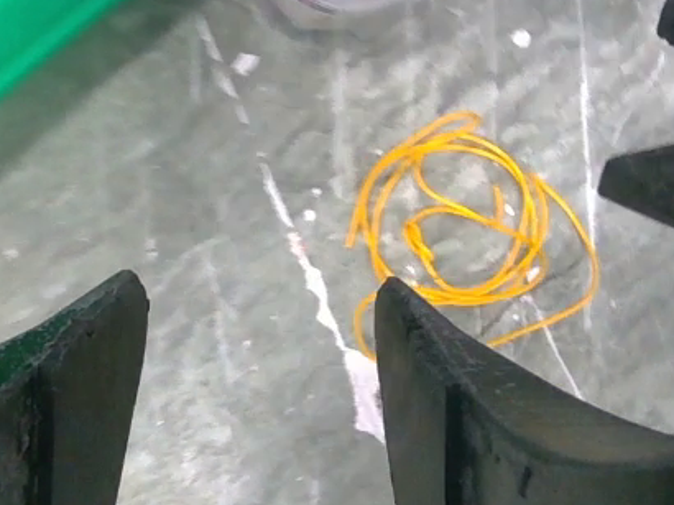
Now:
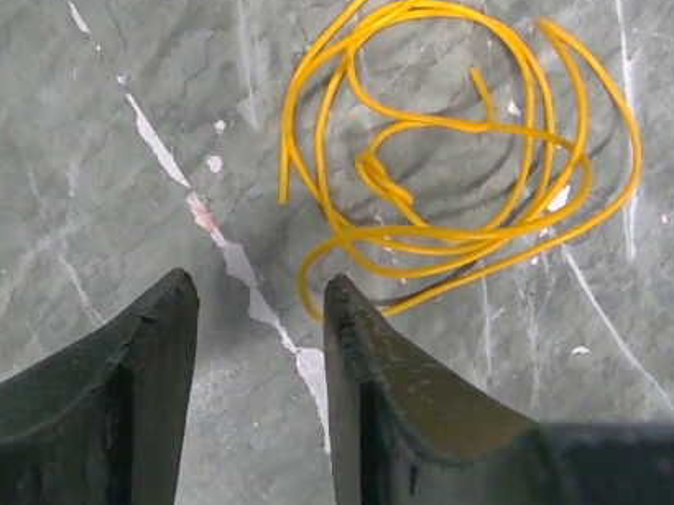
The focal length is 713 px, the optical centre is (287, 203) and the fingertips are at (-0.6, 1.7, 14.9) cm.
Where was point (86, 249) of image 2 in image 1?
[222, 256]
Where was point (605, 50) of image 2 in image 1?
[575, 179]
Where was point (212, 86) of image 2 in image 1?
[315, 166]
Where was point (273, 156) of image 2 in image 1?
[347, 216]
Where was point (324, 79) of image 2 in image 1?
[389, 174]
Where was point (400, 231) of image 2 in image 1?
[423, 279]
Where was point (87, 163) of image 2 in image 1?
[232, 202]
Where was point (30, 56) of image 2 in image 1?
[209, 133]
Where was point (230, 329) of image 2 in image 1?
[303, 327]
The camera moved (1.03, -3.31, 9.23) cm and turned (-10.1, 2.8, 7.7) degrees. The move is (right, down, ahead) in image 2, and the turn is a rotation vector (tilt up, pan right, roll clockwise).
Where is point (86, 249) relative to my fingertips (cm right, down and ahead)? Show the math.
Same point in image 1: (222, 256)
Lens distortion: small
Without the rotation = (222, 256) rotated by (10.1, -2.8, -7.7) degrees = (186, 141)
Shift in y = 141 − 249 = -108 px
Pixels from centre = 141 − 203 = -62 px
Depth = (focal length × move down − pixels from centre × move ahead) / shift = (713 × (-3.31) − (-62) × 9.23) / (-108) = (-2360.03 − (-572.26)) / (-108) = -1787.77 / (-108) = 16.6 cm
Right of the camera = (x − centre x) × depth / focal length = (86 − 287) × 16.6 / 713 = -4.7 cm
Down from the camera = (y − centre y) × depth / focal length = (249 − 203) × 16.6 / 713 = 1.1 cm
From the fingertips = (right, down, depth) − fingertips = (-4.7, 1.1, 16.6) − (-0.6, 1.7, 14.9) = (-4.1, -0.6, 1.7) cm
Between the fingers? no
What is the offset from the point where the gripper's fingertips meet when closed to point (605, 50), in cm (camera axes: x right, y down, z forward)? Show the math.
Same point in image 1: (575, 179)
Lens distortion: small
Without the rotation = (575, 179) rotated by (10.1, -2.8, -7.7) degrees = (528, 16)
Shift in x = 528 − 605 = -77 px
Pixels from centre = 528 − 287 = 241 px
Depth = (focal length × move right − pixels from centre × move ahead) / shift = (713 × 1.03 − 241 × 9.23) / (-77) = (734.39 − 2224.43) / (-77) = -1490.04 / (-77) = 19.4 cm
Right of the camera = (x − centre x) × depth / focal length = (605 − 287) × 19.4 / 713 = 8.7 cm
Down from the camera = (y − centre y) × depth / focal length = (50 − 203) × 19.4 / 713 = -4.2 cm
From the fingertips = (right, down, depth) − fingertips = (8.7, -4.2, 19.4) − (-0.6, 1.7, 14.9) = (9.3, -5.9, 4.5) cm
Between the fingers? no
